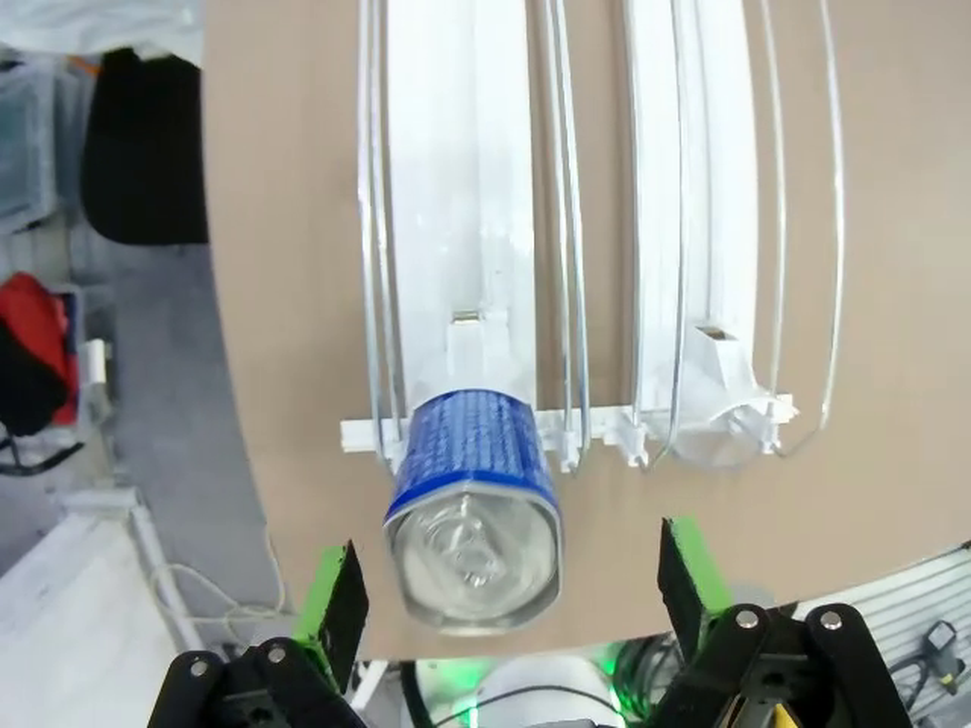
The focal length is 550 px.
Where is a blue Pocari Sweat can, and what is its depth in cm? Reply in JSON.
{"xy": [472, 508], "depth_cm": 13.9}
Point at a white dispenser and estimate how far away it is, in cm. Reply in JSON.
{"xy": [455, 229], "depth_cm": 24.7}
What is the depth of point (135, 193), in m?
0.68
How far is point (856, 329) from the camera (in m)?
0.28
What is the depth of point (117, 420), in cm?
119.9
